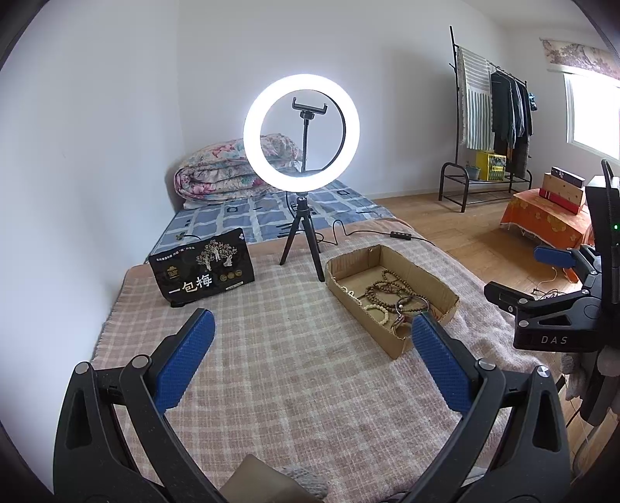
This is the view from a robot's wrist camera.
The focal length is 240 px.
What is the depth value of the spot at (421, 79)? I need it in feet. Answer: 5.4
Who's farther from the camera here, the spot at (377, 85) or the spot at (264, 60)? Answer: spot at (377, 85)
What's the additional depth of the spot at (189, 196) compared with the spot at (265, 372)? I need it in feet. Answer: 2.6
